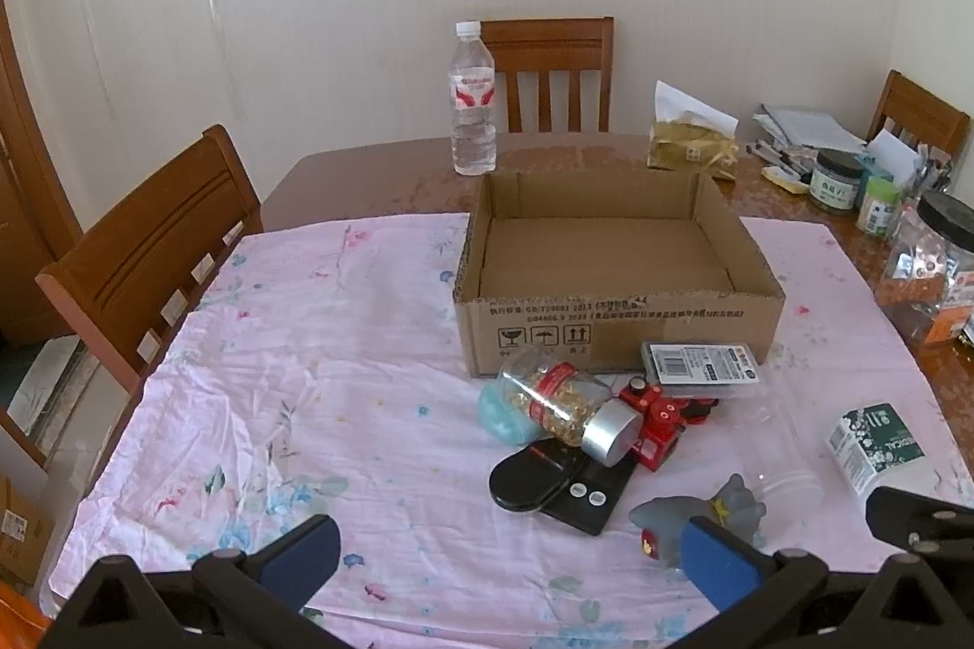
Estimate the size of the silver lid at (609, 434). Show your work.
Actual size ≈ 3.7 cm
Edge pixels: (593, 457), (629, 406)
Size in the image = √((629 - 593)² + (457 - 406)²) = 62 px
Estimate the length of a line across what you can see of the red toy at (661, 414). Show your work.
Actual size ≈ 4.8 cm
Edge pixels: (628, 382), (680, 433)
Size in the image = √((680 - 628)² + (433 - 382)²) = 73 px
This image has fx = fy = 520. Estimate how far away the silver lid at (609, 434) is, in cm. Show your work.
Depth = focal length × actual size / size in the image = 520 × 3.7 / 62 = 31.0 cm
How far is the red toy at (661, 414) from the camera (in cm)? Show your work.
Depth = focal length × actual size / size in the image = 520 × 4.8 / 73 = 34.2 cm
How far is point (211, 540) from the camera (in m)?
0.32
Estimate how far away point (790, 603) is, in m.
0.07
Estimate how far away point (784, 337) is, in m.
0.43
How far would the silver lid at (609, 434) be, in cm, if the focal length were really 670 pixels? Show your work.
Depth = focal length × actual size / size in the image = 670 × 3.7 / 62 = 40.0 cm
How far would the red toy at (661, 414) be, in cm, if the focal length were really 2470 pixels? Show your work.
Depth = focal length × actual size / size in the image = 2470 × 4.8 / 73 = 162.4 cm
